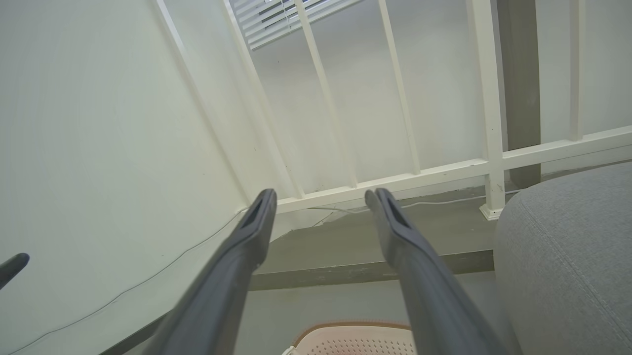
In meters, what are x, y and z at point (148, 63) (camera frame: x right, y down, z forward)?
(-0.543, -0.362, 0.744)

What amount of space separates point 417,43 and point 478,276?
746 millimetres

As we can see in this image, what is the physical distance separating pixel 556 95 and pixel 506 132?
0.176m

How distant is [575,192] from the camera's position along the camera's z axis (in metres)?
0.338

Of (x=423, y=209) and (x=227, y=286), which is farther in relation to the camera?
(x=423, y=209)

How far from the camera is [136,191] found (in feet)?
2.470

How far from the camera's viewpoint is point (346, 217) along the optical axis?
101.4cm

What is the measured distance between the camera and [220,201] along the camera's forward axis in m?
0.893

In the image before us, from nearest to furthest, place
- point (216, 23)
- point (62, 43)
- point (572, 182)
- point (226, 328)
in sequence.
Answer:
point (226, 328) → point (572, 182) → point (62, 43) → point (216, 23)

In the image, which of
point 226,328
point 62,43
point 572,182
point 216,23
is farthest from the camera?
point 216,23

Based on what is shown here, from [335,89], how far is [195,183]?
615 mm

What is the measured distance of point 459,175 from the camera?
690 mm

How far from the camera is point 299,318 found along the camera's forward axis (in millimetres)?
715

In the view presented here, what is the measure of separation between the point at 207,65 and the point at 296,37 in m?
0.333

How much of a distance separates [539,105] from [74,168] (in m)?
1.445

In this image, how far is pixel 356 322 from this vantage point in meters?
0.504

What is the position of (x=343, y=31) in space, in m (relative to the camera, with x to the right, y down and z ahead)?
(0.084, -0.513, 0.846)

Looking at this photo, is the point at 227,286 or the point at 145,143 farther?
the point at 145,143

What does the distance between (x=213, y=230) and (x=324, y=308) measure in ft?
1.591

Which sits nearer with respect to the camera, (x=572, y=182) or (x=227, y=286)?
(x=227, y=286)

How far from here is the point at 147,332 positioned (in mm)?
810

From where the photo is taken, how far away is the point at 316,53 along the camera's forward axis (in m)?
0.646

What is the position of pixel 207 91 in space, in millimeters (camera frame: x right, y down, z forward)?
(-388, -298, 830)
